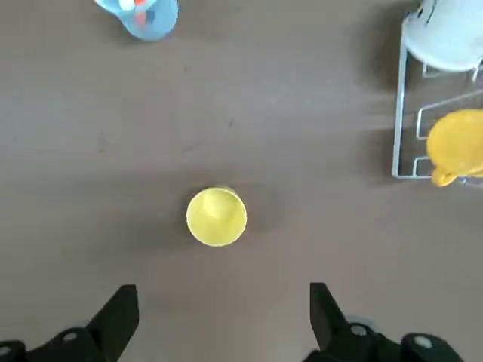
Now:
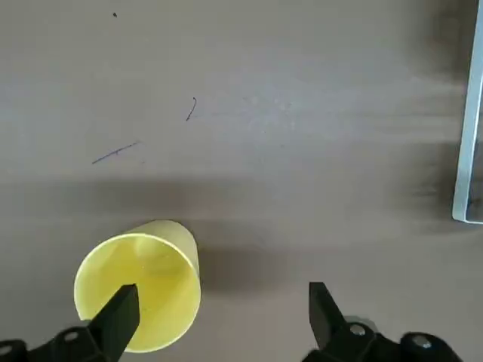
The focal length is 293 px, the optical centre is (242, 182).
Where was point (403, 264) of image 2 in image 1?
[362, 204]
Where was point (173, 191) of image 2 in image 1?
[224, 169]
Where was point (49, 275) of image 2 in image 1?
[158, 221]
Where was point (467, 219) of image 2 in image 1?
[398, 175]
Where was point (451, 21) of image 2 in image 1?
[381, 57]
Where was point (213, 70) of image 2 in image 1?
[243, 99]
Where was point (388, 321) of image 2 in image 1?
[355, 239]
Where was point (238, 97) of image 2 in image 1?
[258, 113]
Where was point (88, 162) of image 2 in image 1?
[176, 156]
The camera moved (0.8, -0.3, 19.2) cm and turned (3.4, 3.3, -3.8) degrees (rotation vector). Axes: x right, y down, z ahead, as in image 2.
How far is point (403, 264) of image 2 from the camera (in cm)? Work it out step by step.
In image 1: (362, 204)
Lens distortion: small
Without the rotation = (362, 204) rotated by (-3.4, -3.3, 3.8) degrees = (341, 228)
Shift in x = 341 - 403 = -62 px
Pixels from centre = 341 - 242 = 99 px
Depth = (focal length * move right - pixels from centre * move ahead) / shift = (293 * 0.8 - 99 * 19.2) / (-62) = (234.4 - 1900.8) / (-62) = -1666.4 / (-62) = 26.9 cm
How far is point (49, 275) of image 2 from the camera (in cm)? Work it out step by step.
In image 1: (158, 221)
Lens distortion: small
Without the rotation = (158, 221) rotated by (-3.4, -3.3, 3.8) degrees = (135, 233)
Shift in x = 135 - 49 = 86 px
Pixels from centre = 135 - 242 = -107 px
Depth = (focal length * move right - pixels from centre * move ahead) / shift = (293 * 0.8 - (-107) * 19.2) / 86 = (234.4 - (-2054.4)) / 86 = 2288.8 / 86 = 26.6 cm
